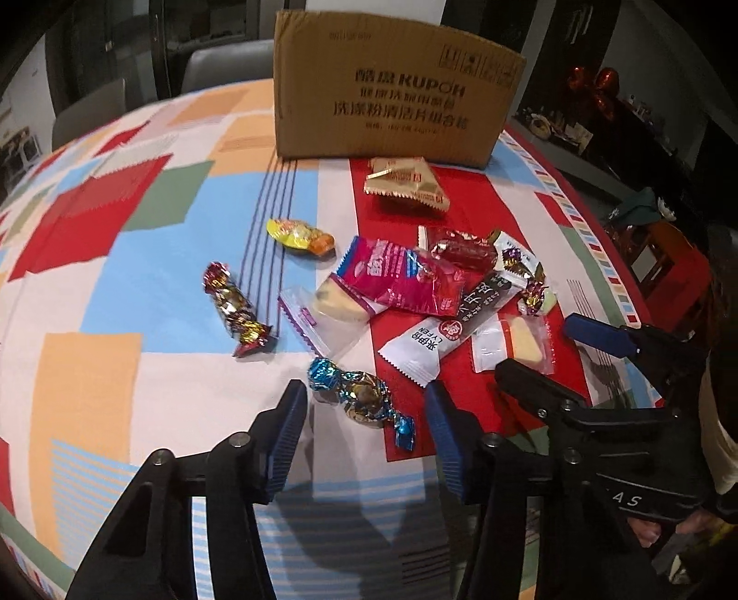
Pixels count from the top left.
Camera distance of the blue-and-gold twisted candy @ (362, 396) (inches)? around 4.9 inches
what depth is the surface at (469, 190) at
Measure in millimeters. around 255 millimeters
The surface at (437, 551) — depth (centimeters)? around 10.0 centimeters
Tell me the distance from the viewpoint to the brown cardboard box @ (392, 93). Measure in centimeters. around 19.3 centimeters
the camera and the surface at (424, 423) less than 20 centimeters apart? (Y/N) Y
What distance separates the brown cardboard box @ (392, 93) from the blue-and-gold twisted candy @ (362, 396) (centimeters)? around 24.2 centimeters
